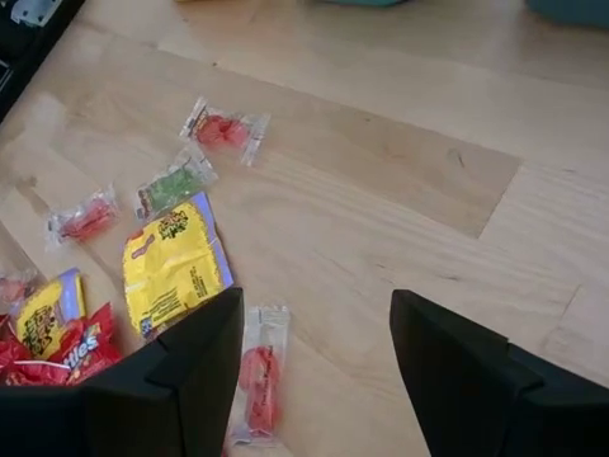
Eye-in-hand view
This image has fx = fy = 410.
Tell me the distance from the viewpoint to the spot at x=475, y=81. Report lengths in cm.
24.2 centimeters.
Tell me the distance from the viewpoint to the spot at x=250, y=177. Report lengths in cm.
28.8 centimeters.
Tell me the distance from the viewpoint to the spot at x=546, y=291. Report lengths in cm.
18.9 centimeters.
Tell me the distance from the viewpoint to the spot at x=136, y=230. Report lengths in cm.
31.7 centimeters.
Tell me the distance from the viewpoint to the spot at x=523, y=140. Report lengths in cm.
21.8 centimeters.
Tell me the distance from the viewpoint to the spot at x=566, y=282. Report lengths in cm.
18.7 centimeters.
